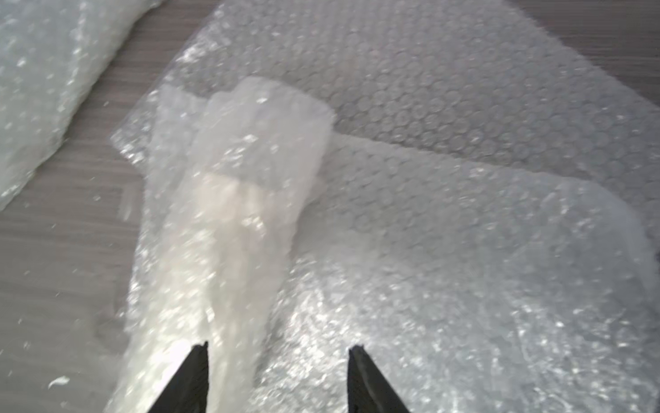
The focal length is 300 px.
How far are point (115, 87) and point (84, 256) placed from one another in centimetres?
12.2

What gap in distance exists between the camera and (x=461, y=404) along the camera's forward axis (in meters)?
0.19

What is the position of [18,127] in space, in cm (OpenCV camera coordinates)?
(-18.3, -4.3, 14.7)

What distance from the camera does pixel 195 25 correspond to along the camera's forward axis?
0.678ft

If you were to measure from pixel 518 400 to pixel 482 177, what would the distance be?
0.384 feet

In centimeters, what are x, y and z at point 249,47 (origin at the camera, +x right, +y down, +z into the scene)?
(-5.9, -10.7, 20.4)

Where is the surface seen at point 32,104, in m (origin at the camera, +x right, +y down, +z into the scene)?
(-0.175, -0.056, 0.148)

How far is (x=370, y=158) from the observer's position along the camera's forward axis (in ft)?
0.65

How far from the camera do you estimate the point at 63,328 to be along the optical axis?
0.655 ft

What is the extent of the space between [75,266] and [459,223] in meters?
0.27

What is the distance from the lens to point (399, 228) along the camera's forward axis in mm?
195

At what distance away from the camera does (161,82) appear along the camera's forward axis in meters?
0.20

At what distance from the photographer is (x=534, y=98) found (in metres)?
0.20

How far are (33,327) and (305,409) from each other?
0.21 metres

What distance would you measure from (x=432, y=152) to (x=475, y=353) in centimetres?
11.2

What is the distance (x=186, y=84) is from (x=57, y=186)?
0.13 m

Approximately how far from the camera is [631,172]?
20.1cm

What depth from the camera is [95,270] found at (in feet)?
0.66
